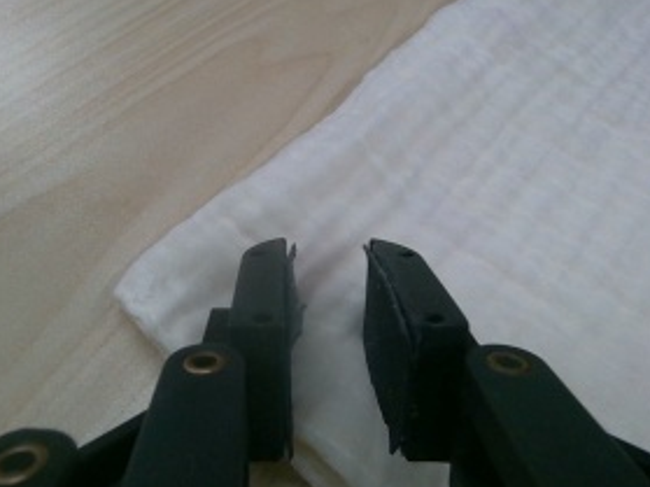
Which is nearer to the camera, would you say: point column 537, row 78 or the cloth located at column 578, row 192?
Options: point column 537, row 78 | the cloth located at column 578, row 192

the cloth located at column 578, row 192

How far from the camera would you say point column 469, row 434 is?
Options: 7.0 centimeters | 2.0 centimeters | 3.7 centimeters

7.0 centimeters

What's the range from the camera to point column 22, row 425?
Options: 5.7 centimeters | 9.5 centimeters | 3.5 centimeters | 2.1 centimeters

9.5 centimeters

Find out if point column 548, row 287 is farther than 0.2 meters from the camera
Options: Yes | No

No

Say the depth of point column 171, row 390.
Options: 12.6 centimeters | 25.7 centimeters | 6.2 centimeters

6.2 centimeters

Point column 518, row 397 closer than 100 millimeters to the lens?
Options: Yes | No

Yes

